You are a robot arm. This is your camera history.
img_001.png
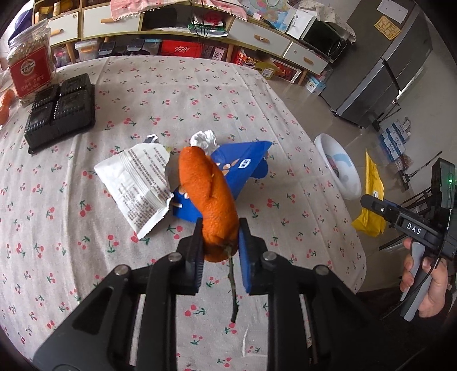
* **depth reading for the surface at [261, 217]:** 197 mm
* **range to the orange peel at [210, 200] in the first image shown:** 95 mm
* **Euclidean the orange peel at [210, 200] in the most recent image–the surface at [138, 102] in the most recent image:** 214 mm
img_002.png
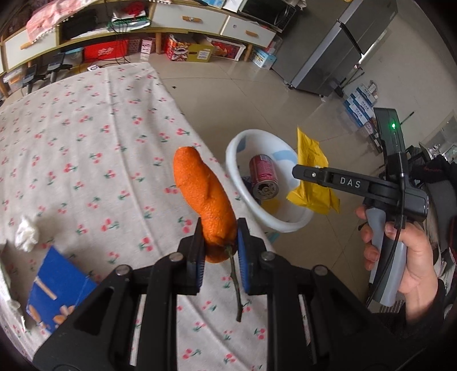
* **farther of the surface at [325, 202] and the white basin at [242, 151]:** the white basin at [242, 151]
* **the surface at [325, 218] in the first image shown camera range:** 230 mm
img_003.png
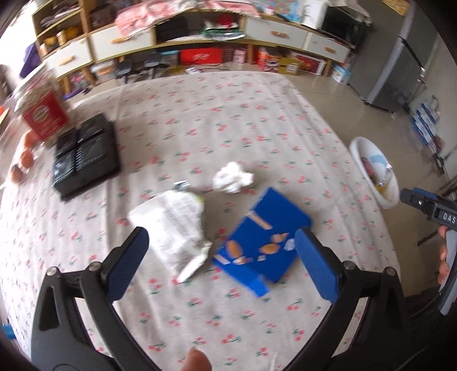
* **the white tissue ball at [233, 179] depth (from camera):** 198 mm
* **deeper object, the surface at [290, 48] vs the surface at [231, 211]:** the surface at [290, 48]
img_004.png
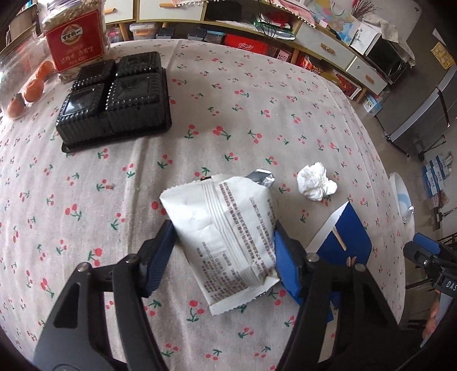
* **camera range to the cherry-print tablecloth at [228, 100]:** 187 mm
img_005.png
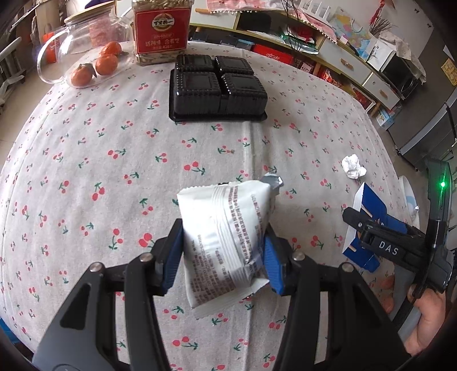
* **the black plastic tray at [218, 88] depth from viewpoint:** 163 mm
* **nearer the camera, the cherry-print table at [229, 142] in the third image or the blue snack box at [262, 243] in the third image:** the blue snack box
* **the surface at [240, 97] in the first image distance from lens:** 305 mm
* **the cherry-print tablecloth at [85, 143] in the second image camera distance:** 164 mm
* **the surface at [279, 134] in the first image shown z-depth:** 285 mm
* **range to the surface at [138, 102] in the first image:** 223 mm
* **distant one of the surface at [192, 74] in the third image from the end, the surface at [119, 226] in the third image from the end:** the surface at [192, 74] in the third image from the end
